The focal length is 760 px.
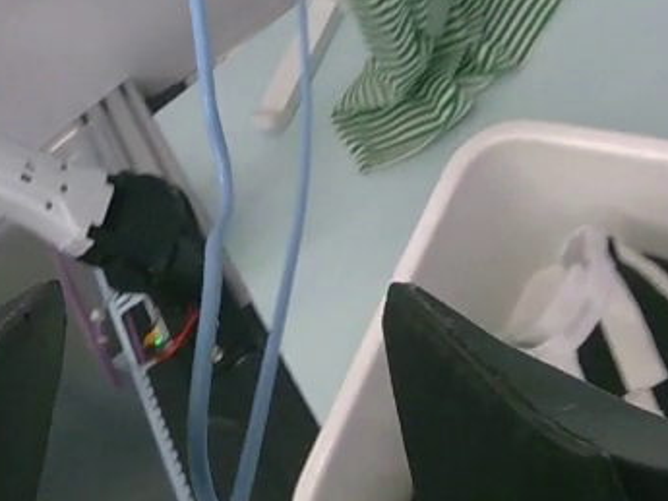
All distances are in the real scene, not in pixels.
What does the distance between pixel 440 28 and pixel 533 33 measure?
0.276 ft

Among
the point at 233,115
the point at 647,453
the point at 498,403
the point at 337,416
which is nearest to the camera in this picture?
the point at 647,453

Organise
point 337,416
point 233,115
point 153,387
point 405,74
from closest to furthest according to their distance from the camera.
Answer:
1. point 337,416
2. point 405,74
3. point 153,387
4. point 233,115

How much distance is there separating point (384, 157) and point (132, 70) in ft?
1.212

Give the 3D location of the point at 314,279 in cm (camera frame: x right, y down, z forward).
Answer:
(-1.8, 2.4, 66.0)

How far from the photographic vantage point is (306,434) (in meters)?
0.595

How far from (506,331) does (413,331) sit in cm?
43.1

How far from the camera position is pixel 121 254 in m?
0.576

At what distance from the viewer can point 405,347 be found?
0.438ft

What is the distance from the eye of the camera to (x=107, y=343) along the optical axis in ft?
2.332

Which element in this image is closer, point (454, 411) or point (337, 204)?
point (454, 411)

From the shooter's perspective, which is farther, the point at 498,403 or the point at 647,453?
the point at 498,403

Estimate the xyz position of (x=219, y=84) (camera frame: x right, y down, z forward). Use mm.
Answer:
(-126, -183, 815)

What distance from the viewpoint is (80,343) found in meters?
0.725

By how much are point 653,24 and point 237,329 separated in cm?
43.1

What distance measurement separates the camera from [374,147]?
68.5 centimetres

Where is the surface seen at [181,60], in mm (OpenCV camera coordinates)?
(-187, -232, 898)

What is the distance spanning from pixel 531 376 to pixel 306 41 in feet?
2.278

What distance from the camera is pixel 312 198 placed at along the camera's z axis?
27.49 inches

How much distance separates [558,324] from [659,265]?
6.8 cm

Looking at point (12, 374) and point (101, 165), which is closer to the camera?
point (12, 374)

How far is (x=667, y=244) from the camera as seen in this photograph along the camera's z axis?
47.7cm

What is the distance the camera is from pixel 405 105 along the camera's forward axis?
672 millimetres
